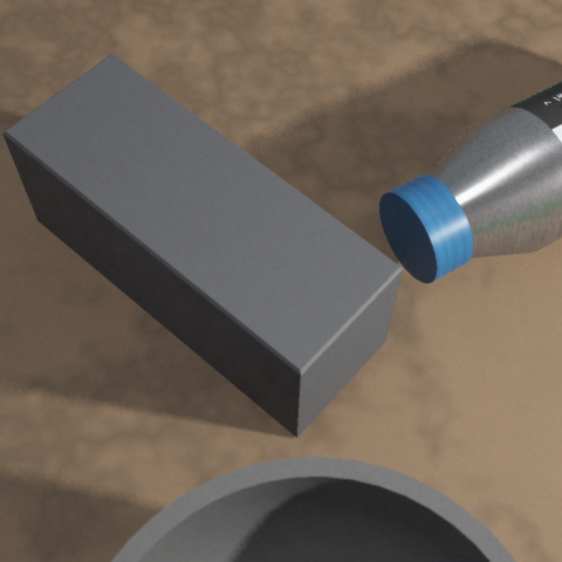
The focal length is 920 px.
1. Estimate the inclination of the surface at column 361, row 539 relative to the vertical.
29°
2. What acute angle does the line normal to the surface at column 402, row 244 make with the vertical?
90°
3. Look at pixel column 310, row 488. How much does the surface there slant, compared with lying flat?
87°
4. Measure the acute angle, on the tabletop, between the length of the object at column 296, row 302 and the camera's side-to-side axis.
42°
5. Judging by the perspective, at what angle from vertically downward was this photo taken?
30°
